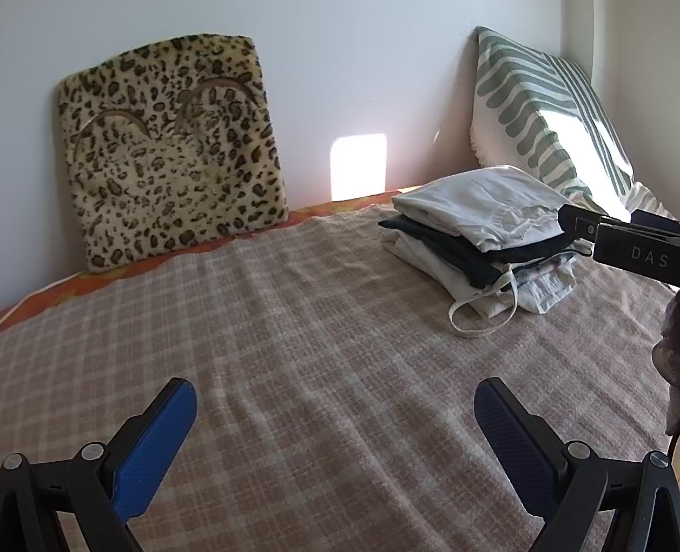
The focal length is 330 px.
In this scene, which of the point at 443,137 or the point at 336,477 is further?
the point at 443,137

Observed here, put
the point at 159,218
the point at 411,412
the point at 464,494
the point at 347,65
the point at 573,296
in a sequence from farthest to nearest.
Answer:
the point at 347,65, the point at 159,218, the point at 573,296, the point at 411,412, the point at 464,494

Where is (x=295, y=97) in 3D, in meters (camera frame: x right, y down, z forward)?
(-0.087, -0.353, 0.583)

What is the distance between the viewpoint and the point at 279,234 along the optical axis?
0.517 m

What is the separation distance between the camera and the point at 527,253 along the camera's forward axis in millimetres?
356

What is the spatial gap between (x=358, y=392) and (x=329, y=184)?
537 mm

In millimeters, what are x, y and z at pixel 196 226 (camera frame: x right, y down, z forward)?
(-234, -82, 501)

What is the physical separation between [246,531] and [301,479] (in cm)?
6.2

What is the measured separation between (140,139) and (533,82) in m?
0.878

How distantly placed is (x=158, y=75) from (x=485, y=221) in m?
0.536

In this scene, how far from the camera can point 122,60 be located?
0.364 metres

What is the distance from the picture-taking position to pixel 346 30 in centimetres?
54.1

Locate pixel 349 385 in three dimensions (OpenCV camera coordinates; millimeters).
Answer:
(9, 102, 299)

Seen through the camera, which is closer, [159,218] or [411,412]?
[411,412]

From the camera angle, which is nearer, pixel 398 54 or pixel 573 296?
pixel 573 296

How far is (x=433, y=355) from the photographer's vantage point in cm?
32.3

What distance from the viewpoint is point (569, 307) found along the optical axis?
1.192 feet

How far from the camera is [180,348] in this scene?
0.328m

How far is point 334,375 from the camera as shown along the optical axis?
308 millimetres

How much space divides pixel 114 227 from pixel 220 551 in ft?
1.601

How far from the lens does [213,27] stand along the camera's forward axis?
432mm

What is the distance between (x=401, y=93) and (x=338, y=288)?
1.744ft

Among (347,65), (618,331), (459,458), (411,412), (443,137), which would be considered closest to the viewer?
(459,458)
